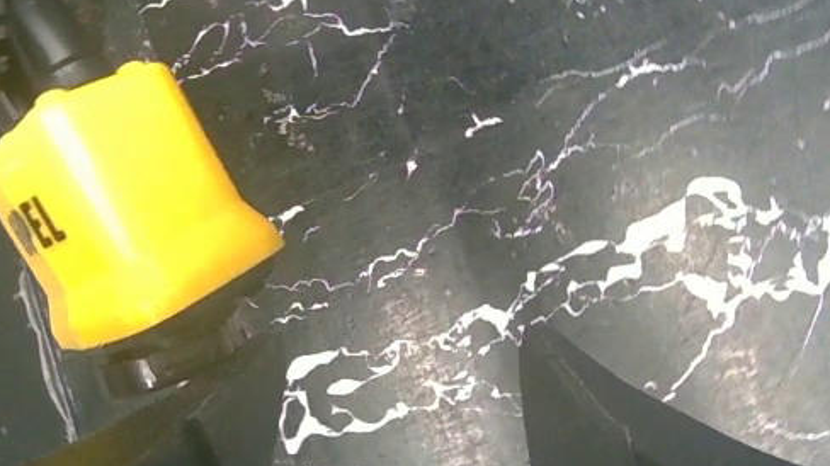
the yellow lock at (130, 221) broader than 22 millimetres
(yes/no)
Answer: Yes
